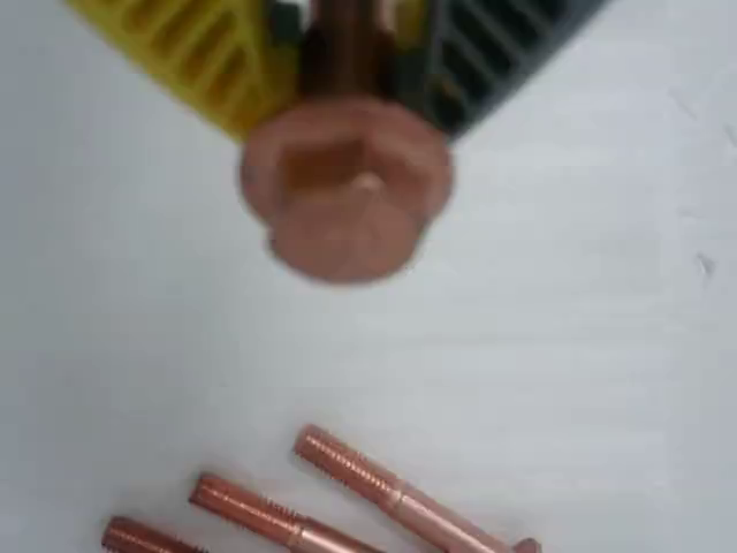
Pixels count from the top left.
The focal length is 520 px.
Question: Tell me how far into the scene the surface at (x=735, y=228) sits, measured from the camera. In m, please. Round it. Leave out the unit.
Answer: 0.25

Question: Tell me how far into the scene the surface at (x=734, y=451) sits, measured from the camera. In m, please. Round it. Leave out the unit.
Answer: 0.22

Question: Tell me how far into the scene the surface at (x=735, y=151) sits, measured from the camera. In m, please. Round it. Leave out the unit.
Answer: 0.25

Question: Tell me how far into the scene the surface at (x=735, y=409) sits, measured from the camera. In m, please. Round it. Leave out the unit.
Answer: 0.23

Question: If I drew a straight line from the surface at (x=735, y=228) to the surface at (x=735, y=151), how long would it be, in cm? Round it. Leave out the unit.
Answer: 4

